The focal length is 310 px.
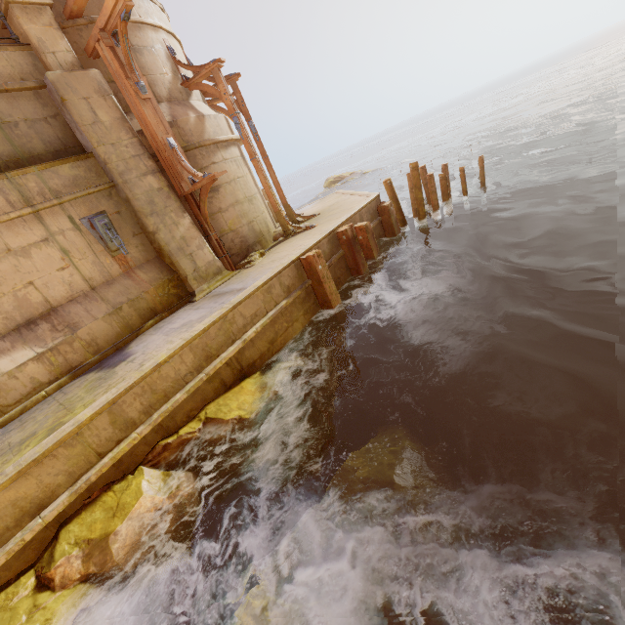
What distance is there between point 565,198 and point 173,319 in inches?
493

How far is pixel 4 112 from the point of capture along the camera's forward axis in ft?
19.7

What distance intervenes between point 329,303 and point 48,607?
260 inches

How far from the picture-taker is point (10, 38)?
6.16 m

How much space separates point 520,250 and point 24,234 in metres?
11.5

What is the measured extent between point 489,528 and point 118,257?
27.2 ft

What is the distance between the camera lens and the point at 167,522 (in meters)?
4.46

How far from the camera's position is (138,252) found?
754cm

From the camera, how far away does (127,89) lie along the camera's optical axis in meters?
6.99

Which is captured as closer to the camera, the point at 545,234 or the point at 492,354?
the point at 492,354

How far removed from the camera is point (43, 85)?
6.36 meters

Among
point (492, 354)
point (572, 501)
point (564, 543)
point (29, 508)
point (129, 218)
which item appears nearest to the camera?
point (564, 543)

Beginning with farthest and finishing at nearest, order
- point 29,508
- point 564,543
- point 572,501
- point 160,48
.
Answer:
1. point 160,48
2. point 29,508
3. point 572,501
4. point 564,543

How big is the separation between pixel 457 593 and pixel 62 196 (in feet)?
28.9

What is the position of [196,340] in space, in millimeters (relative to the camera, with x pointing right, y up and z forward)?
(-2083, -501, 5625)

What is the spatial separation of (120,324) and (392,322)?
6.34 m

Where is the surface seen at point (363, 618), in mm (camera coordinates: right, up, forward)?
(468, -2796, 2854)

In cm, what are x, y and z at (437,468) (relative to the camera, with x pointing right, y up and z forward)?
(156, -195, 392)

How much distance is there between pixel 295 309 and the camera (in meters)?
7.52

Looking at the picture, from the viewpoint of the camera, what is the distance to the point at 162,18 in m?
8.63

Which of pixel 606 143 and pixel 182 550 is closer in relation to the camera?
pixel 182 550

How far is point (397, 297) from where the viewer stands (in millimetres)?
9008

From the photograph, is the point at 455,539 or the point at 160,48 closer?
the point at 455,539
